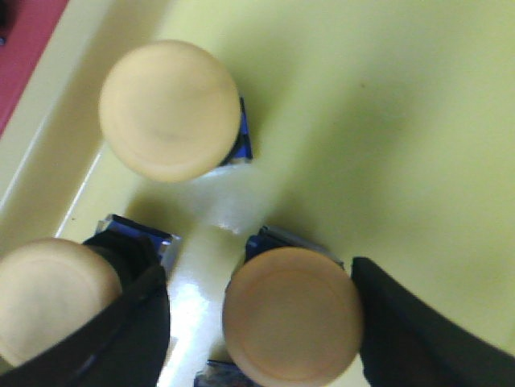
Which vertical edge of the frame is the closest one to the yellow tray at (x=380, y=102), left or right?
right
Suppose the photo fades out column by column, beginning on the right. Is the yellow tray at (x=380, y=102) gone before the middle of the picture?
yes
